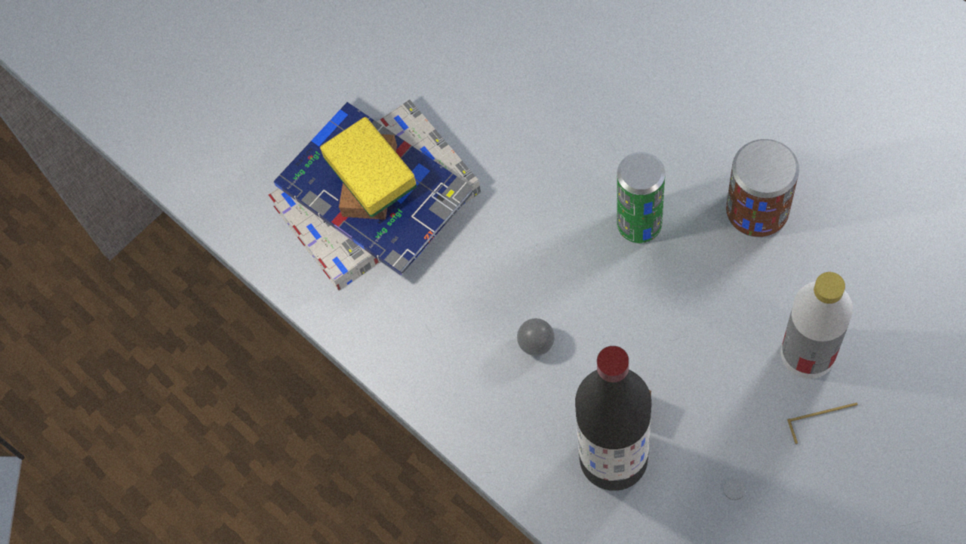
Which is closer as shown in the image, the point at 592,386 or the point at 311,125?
the point at 592,386

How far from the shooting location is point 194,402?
2.66 meters

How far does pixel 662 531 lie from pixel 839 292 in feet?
1.07

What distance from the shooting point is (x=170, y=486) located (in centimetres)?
259.8

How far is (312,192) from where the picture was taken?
1767 millimetres

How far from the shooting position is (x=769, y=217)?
1.69m

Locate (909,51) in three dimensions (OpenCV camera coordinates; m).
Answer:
(0.525, -0.271, 1.829)

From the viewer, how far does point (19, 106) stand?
91.33 inches

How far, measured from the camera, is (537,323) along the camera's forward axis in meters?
1.68

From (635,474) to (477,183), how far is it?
40.4 cm

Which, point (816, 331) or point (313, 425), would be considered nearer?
point (816, 331)

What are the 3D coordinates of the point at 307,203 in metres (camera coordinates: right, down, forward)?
(-0.208, -0.081, 1.761)

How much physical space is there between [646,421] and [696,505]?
7.70 inches

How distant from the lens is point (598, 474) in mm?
1587

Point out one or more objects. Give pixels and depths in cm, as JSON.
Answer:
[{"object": "bottle", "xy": [816, 326], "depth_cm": 154.1}, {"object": "book", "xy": [401, 217], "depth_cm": 174.4}]

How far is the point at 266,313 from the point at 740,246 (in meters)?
1.21

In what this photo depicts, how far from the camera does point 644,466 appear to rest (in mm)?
1610

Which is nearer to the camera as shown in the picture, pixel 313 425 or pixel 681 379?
pixel 681 379
